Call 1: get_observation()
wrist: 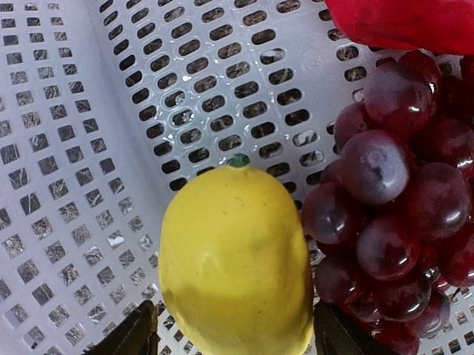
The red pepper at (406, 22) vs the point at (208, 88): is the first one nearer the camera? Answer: yes
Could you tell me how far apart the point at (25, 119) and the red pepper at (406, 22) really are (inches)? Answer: 5.1 inches
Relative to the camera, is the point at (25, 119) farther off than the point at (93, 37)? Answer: no
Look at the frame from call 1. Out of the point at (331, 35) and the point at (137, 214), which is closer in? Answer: the point at (331, 35)
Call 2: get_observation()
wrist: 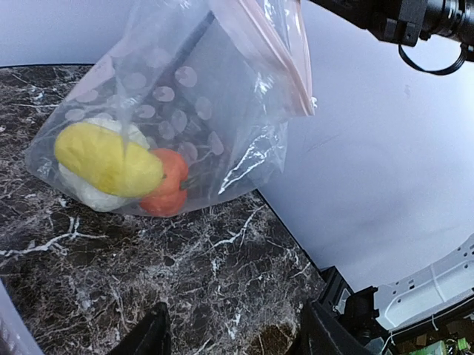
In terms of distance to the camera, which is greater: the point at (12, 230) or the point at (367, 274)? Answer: the point at (367, 274)
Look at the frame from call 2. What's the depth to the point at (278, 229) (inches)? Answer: 21.3 inches
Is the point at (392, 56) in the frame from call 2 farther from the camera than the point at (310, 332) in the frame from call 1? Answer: yes
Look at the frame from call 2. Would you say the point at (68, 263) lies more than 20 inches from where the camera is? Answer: no
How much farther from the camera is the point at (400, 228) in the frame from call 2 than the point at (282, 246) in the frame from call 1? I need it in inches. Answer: 16.0 inches
